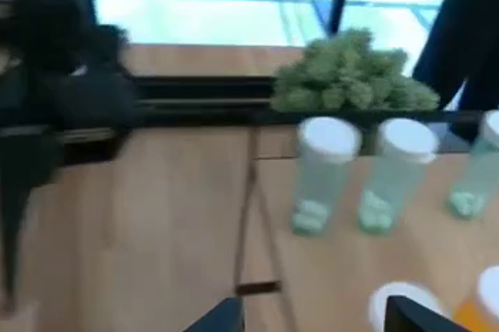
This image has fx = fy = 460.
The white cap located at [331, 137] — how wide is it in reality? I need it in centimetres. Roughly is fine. approximately 3 cm
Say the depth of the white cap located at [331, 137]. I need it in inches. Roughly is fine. approximately 8 in
